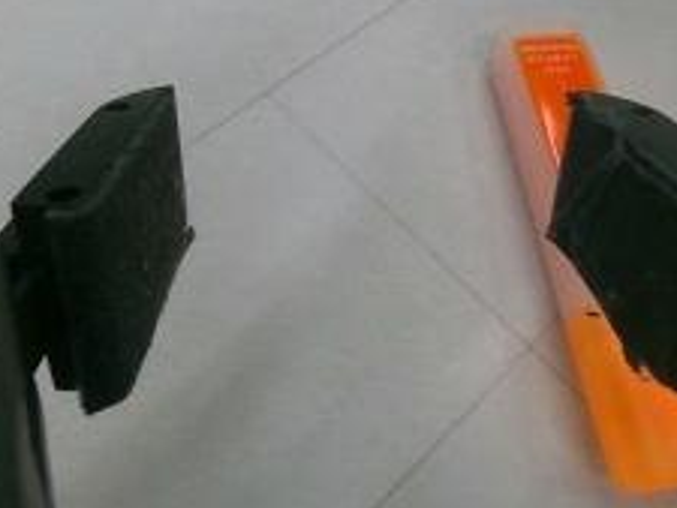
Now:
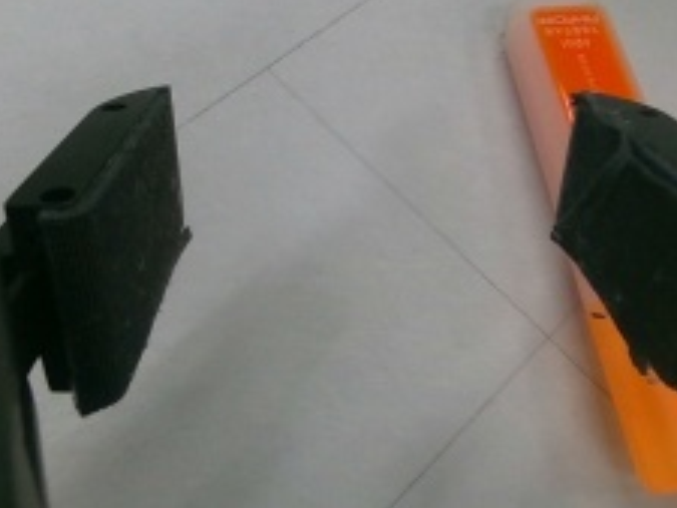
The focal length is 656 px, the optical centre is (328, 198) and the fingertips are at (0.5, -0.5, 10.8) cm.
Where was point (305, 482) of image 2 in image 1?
[297, 482]
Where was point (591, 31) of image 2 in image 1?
[570, 58]
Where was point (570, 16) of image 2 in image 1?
[551, 44]
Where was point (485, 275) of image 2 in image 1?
[471, 288]
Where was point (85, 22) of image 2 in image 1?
[96, 50]
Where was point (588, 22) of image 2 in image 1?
[568, 50]
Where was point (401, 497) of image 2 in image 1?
[388, 497]
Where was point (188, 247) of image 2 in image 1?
[190, 249]
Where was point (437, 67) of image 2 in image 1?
[427, 92]
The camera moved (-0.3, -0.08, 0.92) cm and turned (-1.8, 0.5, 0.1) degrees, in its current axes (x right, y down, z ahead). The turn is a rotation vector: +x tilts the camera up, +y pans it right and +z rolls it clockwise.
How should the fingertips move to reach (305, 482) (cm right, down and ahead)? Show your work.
In image 1: (297, 482)
Lens distortion: small
Corrected for the turn = (297, 482) rotated by (1.8, -0.5, -0.1) degrees = (292, 458)
Shift in y = 458 - 482 = -24 px
Pixels from centre = 458 - 198 = 260 px
Depth = (focal length * move down - pixels from centre * move ahead) / shift = (656 * (-0.08) - 260 * 0.92) / (-24) = (-52.48 - 239.2) / (-24) = -291.68 / (-24) = 12.2 cm
Right of the camera = (x - centre x) * depth / focal length = (305 - 328) * 12.2 / 656 = -0.4 cm
Down from the camera = (y - centre y) * depth / focal length = (482 - 198) * 12.2 / 656 = 5.3 cm
From the fingertips = (right, down, depth) - fingertips = (-0.4, 5.3, 12.2) - (0.5, -0.5, 10.8) = (-0.9, 5.8, 1.4) cm
Would the fingertips close on that exact spot? no
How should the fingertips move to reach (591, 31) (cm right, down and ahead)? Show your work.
In image 1: (570, 58)
Lens distortion: small
Corrected for the turn = (570, 58) rotated by (1.8, -0.5, -0.1) degrees = (565, 36)
Shift in x = 565 - 591 = -26 px
Pixels from centre = 565 - 328 = 237 px
Depth = (focal length * move right - pixels from centre * move ahead) / shift = (656 * (-0.3) - 237 * 0.92) / (-26) = (-196.8 - 218.04) / (-26) = -414.84 / (-26) = 16.0 cm
Right of the camera = (x - centre x) * depth / focal length = (591 - 328) * 16.0 / 656 = 6.4 cm
Down from the camera = (y - centre y) * depth / focal length = (31 - 198) * 16.0 / 656 = -4.1 cm
From the fingertips = (right, down, depth) - fingertips = (6.4, -4.1, 16.0) - (0.5, -0.5, 10.8) = (5.9, -3.6, 5.2) cm
Would the fingertips close on that exact spot? no
